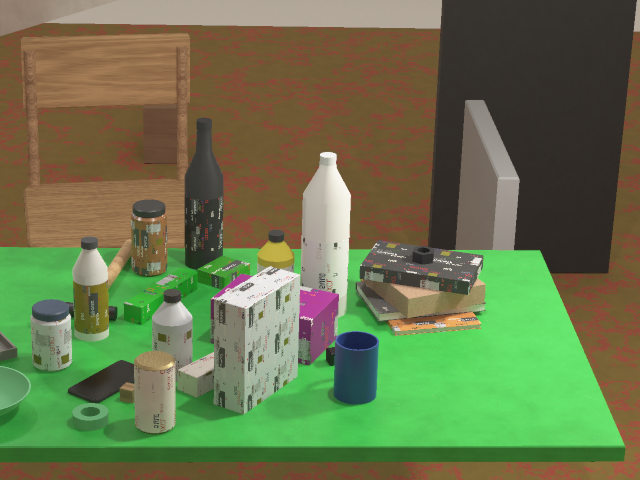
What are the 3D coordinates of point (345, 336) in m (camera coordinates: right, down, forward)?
(0.043, 0.164, 2.856)

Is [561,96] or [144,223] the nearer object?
[144,223]

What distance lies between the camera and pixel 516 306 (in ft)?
10.543

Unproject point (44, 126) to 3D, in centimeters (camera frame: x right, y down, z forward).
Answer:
(-100.3, -41.3, 611.8)

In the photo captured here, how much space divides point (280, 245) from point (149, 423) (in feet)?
1.810

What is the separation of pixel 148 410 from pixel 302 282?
21.01 inches

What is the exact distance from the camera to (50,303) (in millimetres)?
2904

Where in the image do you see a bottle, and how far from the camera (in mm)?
(203, 202), 3269 mm

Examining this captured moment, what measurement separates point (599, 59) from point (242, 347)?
233.2 centimetres

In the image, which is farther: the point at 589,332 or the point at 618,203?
the point at 618,203

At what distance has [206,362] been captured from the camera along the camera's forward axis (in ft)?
9.437

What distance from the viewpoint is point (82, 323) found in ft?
9.882

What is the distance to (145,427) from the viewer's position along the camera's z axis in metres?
2.715

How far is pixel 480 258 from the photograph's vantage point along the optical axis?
3.185 m

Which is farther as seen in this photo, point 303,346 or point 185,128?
point 185,128

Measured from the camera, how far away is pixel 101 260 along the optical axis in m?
2.990

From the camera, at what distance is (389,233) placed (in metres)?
5.280

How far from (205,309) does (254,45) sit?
410.5cm
